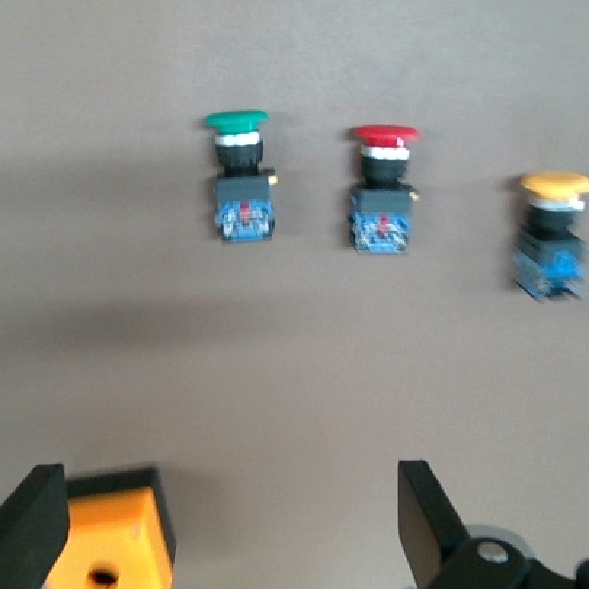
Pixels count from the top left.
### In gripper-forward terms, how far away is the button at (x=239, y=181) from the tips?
Approximately 18.7 cm.

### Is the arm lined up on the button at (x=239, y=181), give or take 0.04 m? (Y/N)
N.

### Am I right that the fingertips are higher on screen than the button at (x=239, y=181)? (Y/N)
N.

